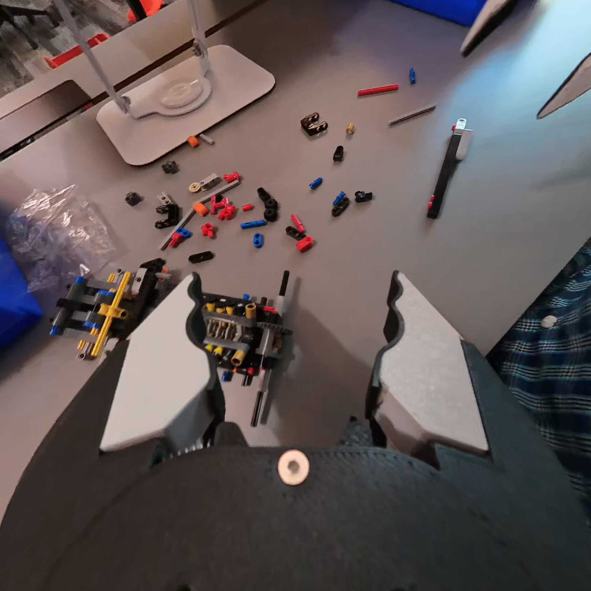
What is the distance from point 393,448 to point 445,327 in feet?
0.152

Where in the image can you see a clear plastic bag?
[54,233]

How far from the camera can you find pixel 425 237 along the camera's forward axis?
22.1cm

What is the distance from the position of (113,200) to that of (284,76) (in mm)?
279

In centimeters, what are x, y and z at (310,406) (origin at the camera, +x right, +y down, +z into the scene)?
(1.1, 8.1, 18.1)

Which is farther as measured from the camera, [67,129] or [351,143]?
[67,129]

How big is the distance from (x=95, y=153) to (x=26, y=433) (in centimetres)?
33.0

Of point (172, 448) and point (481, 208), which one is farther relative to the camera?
point (481, 208)

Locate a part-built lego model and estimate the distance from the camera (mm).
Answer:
[236,332], 189 mm

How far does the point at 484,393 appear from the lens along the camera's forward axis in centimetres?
6.7

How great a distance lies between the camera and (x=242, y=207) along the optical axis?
0.256m

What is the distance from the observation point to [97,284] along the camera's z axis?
0.232 metres

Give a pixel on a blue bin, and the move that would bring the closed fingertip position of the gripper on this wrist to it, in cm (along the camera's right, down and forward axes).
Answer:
(13, 307), offset (-23.5, 2.5, 5.4)

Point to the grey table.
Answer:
(351, 287)

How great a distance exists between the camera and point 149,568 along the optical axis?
3.8 centimetres

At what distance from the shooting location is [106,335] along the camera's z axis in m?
0.202

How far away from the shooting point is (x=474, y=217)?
222 mm

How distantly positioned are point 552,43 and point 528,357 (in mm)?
388

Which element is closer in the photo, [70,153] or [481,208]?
[481,208]

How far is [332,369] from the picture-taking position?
189 mm

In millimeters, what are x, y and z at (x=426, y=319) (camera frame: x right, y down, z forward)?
(49, 9, 94)
